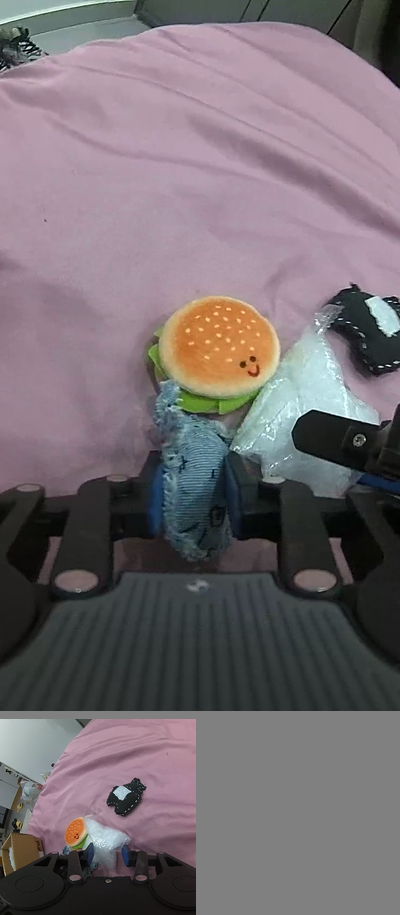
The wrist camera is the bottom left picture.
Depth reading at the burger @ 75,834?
18.2 centimetres
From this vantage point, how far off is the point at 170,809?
12.9 centimetres
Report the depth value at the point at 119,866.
13.8 centimetres
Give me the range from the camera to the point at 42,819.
29.8 centimetres
